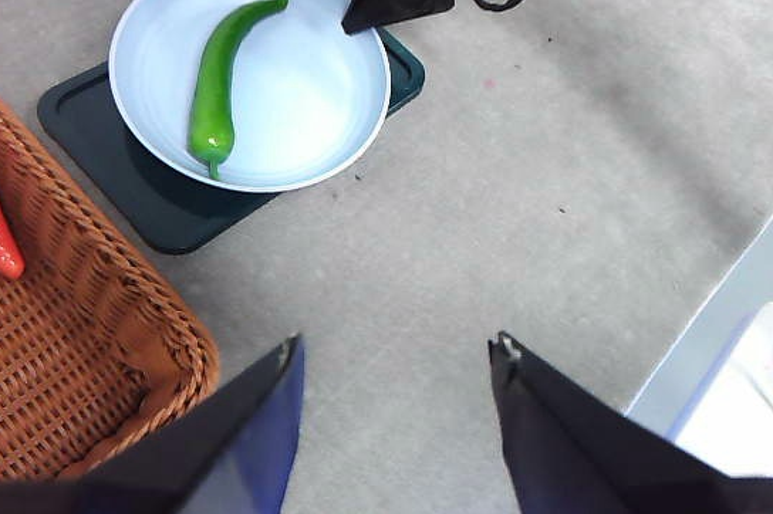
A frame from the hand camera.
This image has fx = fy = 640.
**Question:** In this image, should the gripper shift left or right to widen the gap between itself and the plate at [311, 83]?
A: right
B: left
**Answer:** A

**Question:** In the camera image, is the wicker basket at [66, 362] up or down from the pepper at [211, 138]?
A: down
B: up
**Answer:** A

**Question:** To get to the wicker basket at [66, 362], must the plate at [311, 83] move right or left in the picture?
A: right
B: left
**Answer:** B

